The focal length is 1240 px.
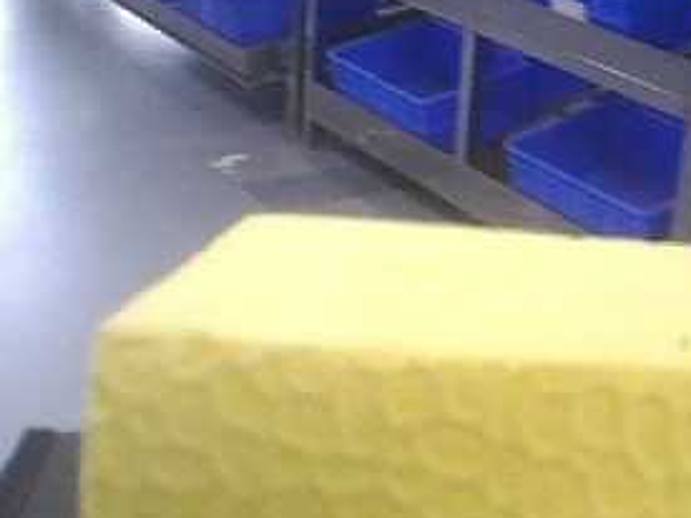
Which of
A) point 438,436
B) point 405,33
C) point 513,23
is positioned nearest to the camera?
point 438,436

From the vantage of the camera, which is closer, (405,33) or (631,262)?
(631,262)

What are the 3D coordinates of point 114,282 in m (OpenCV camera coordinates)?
(-0.458, 0.045, 2.558)

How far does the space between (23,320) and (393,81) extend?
3.738ft

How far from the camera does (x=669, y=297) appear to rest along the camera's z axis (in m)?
0.089

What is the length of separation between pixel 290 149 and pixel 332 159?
12.3cm

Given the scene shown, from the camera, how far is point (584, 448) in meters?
0.077

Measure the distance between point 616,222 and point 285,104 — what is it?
4.968ft

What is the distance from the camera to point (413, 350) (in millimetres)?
76

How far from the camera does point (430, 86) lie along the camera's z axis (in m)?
3.134

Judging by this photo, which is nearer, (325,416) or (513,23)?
(325,416)

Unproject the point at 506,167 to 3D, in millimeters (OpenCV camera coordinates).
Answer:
(349, -200, 2673)

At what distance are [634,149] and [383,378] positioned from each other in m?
2.607

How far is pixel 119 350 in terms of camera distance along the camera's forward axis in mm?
79

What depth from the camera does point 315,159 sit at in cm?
324.2

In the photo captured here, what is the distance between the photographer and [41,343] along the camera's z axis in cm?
233.5

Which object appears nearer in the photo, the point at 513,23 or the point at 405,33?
the point at 513,23

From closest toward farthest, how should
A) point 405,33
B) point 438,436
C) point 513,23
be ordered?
point 438,436, point 513,23, point 405,33

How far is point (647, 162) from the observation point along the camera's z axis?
8.458 ft

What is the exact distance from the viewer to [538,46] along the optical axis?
2.407 meters

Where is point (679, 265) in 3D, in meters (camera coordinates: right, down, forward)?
(0.027, 0.001, 0.098)

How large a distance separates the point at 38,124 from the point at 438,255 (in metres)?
3.379

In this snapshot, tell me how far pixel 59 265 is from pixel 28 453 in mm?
2561
